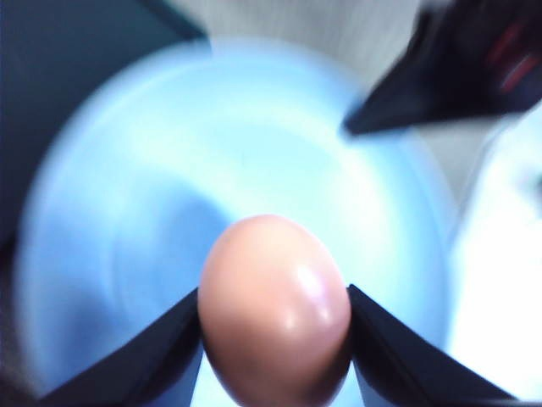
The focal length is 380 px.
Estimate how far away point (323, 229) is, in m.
0.24
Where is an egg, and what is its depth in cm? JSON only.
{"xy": [276, 309], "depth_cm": 9.1}
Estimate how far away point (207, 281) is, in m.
0.10
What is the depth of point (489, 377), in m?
0.28
